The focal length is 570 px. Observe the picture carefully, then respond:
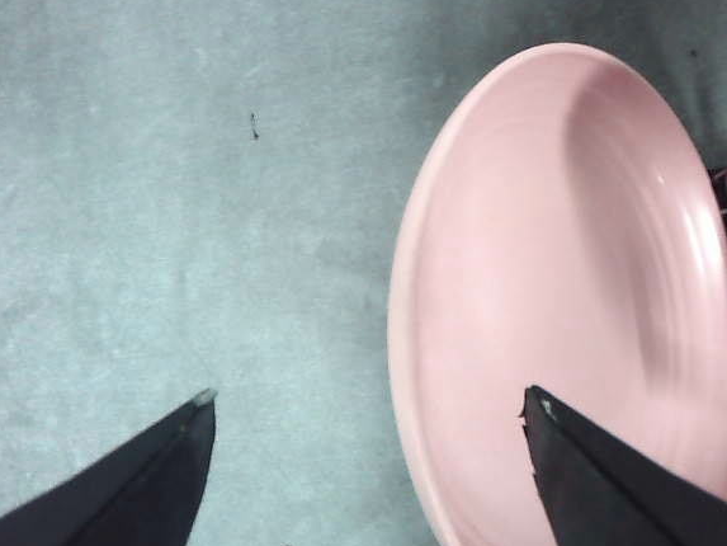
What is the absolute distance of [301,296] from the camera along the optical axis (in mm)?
341

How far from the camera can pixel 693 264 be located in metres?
0.25

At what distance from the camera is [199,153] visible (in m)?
0.36

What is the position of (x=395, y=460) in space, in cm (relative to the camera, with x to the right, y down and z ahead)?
(1.8, 10.5, 32.4)

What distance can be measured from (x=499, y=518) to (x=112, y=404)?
0.960 feet

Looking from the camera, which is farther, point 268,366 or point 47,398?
point 47,398

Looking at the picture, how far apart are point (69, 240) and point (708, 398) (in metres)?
0.39

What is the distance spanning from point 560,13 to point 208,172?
218 mm

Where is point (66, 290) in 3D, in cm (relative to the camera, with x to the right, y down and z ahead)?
(-20.3, 1.2, 39.8)

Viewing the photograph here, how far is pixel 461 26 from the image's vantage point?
12.06 inches

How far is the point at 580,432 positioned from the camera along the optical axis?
9.9 centimetres

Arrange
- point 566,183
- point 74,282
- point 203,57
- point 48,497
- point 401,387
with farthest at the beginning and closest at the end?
point 74,282 > point 203,57 > point 566,183 > point 401,387 > point 48,497

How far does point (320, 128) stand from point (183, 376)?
0.582ft

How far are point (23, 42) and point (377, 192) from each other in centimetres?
28.4

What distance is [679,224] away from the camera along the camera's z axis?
24.6 centimetres

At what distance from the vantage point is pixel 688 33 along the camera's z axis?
0.888 ft

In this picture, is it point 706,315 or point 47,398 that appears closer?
point 706,315

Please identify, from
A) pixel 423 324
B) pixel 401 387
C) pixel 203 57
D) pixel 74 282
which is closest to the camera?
pixel 401 387

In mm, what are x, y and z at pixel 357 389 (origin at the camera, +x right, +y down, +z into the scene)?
(-4, 67, 331)

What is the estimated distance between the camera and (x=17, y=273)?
1.355ft

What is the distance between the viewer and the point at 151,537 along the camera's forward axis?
9.6 cm

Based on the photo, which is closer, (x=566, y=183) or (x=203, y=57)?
(x=566, y=183)

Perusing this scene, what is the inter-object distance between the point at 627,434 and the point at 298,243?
19.8cm
